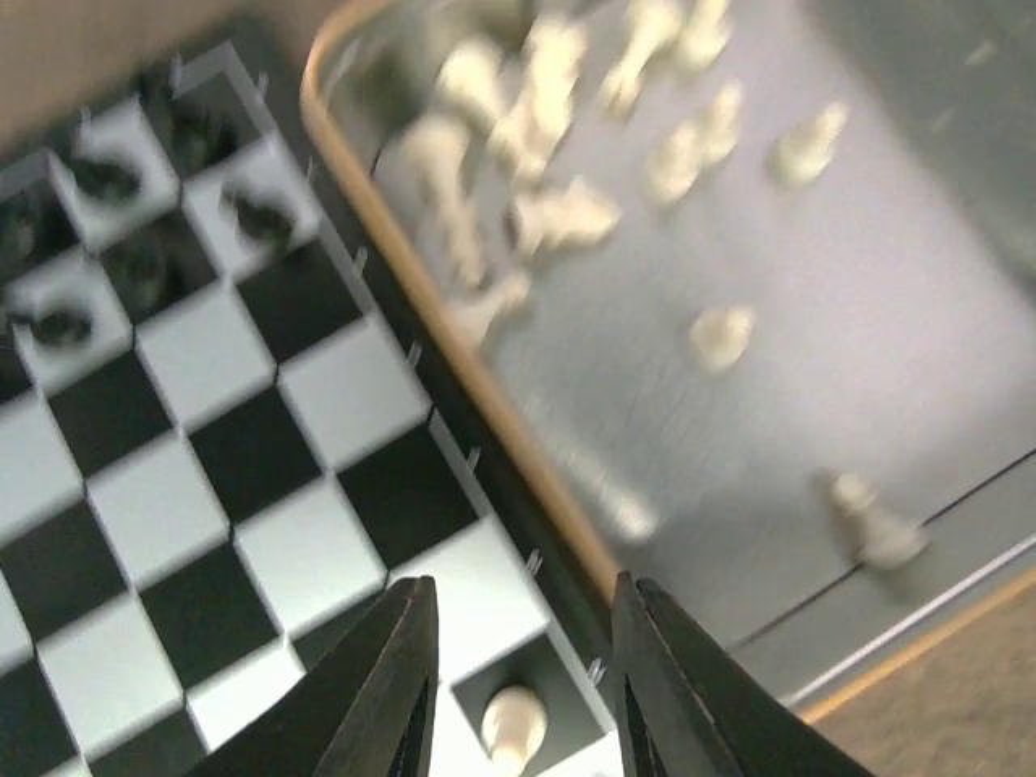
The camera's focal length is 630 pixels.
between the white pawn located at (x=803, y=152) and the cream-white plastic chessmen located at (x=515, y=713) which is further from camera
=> the white pawn
